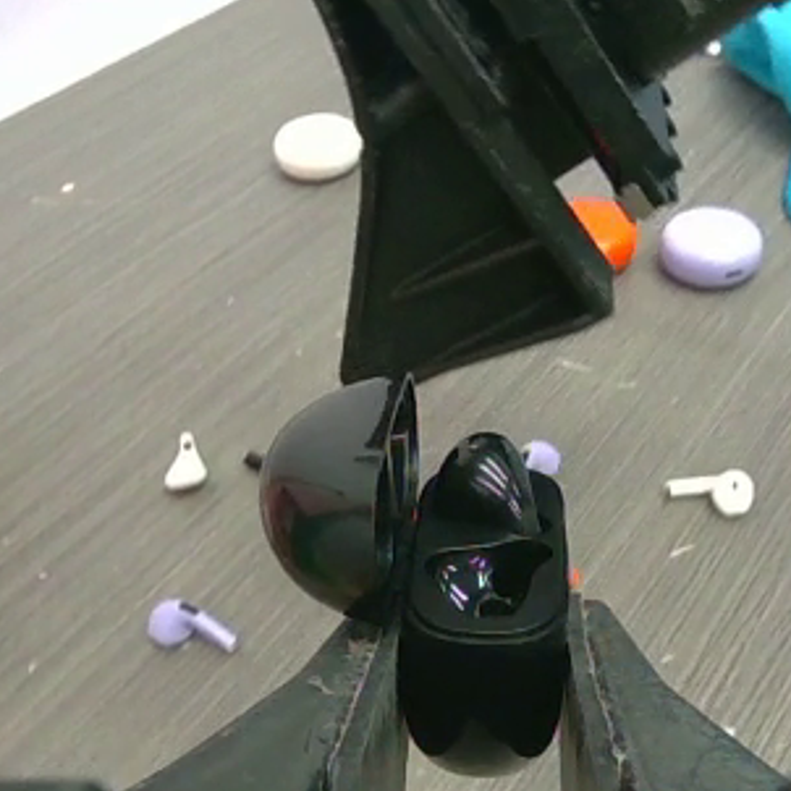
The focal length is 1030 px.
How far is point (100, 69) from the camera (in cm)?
69.2
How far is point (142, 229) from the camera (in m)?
0.551
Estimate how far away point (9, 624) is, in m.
0.372
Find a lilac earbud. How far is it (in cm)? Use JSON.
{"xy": [179, 619], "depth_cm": 35.8}
